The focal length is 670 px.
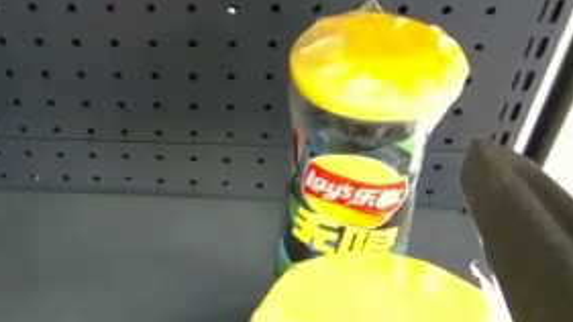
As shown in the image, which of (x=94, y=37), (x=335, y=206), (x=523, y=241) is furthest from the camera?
(x=94, y=37)

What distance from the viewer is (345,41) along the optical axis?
0.277 m

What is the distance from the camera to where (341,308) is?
0.552 ft

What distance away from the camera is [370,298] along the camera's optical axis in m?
0.172

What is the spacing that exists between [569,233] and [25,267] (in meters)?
0.396

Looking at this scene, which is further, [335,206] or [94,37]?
[94,37]

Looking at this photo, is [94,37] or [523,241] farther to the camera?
[94,37]

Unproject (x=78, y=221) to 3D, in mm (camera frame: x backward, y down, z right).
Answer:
(-471, 45, -151)

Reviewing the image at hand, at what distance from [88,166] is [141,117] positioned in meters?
0.062

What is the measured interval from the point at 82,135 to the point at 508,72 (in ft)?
0.917

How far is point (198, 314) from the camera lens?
0.419 metres

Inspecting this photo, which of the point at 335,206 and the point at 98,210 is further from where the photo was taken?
the point at 98,210

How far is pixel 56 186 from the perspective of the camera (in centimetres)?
49.2

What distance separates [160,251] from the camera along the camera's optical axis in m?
0.456

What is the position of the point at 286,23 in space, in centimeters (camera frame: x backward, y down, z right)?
(-41.7, -8.2, -0.2)

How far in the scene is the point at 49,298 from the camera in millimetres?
415

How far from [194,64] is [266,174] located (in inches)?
4.05

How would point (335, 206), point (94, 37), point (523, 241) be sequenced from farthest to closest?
point (94, 37) > point (335, 206) > point (523, 241)

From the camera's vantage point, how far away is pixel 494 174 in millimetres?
122

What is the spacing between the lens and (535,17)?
0.424m

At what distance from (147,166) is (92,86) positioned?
0.249 feet

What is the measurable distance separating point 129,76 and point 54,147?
8.6 centimetres

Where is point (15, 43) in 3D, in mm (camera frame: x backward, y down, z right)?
(-414, -76, -175)
